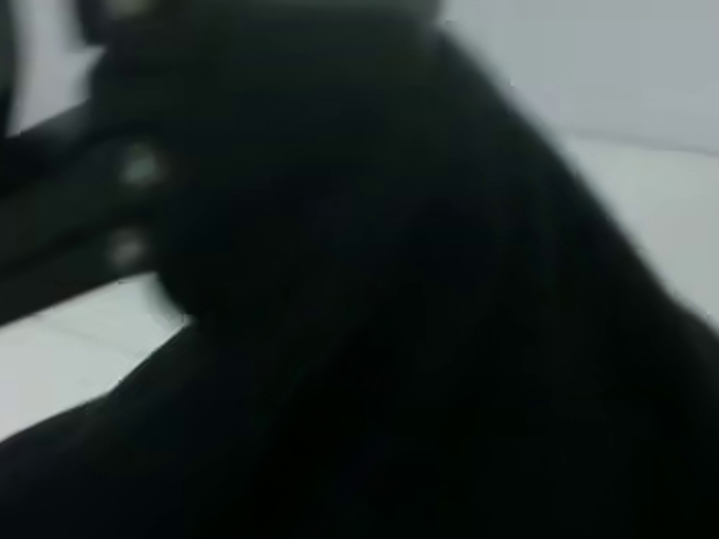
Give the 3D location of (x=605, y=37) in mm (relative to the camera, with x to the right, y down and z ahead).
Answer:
(202, -191, 1023)

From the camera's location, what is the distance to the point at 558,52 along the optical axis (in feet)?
3.447

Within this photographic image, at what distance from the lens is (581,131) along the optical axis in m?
1.054

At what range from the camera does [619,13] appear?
1.012 metres

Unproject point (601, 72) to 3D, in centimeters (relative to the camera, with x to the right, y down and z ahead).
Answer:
(20.1, -16.4, 103.1)

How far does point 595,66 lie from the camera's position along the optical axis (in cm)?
103.4

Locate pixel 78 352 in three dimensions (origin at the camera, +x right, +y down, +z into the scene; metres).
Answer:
(-0.125, 0.037, 0.550)

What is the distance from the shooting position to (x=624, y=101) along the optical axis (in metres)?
1.026

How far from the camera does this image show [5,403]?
49.2cm

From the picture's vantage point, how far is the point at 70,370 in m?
0.528

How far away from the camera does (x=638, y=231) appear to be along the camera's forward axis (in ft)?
2.544

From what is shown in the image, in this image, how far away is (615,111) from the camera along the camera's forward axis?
3.385 ft

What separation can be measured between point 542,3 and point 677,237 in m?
0.351

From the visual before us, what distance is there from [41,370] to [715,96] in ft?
2.097
